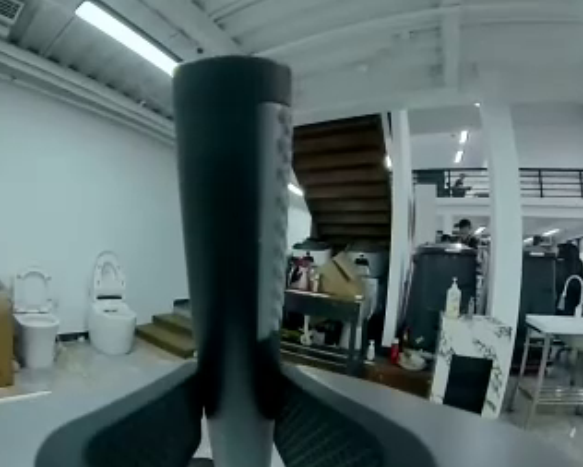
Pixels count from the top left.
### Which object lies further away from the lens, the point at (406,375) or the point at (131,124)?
The point at (131,124)

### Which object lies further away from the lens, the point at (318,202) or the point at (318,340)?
The point at (318,202)

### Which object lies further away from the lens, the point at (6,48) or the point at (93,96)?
The point at (93,96)

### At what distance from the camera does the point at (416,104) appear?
About 2.54 meters

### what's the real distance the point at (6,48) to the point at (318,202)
About 4.28 meters

